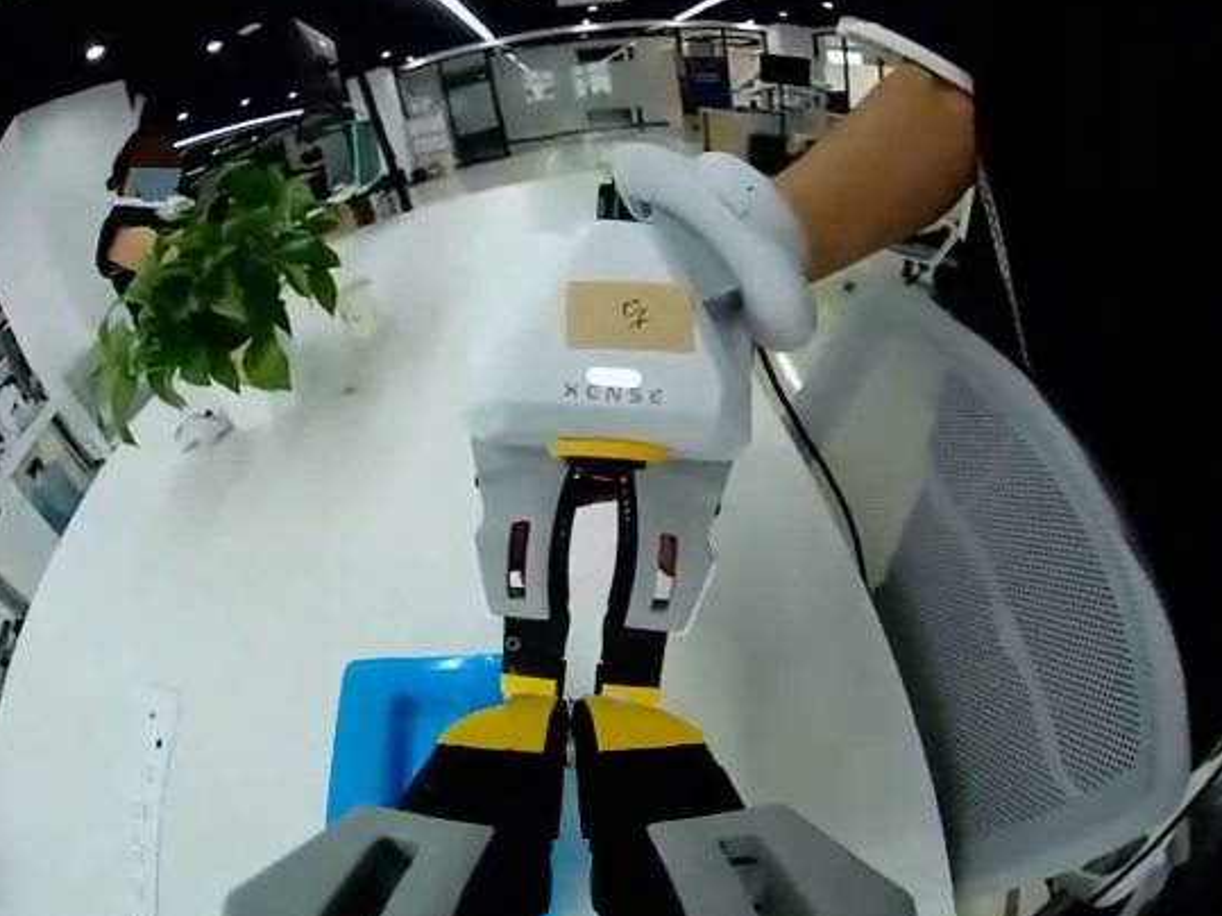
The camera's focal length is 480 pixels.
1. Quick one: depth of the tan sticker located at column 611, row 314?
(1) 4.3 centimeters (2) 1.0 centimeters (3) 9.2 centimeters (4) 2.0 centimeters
(3) 9.2 centimeters
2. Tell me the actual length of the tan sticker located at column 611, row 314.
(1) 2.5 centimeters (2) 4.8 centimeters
(1) 2.5 centimeters
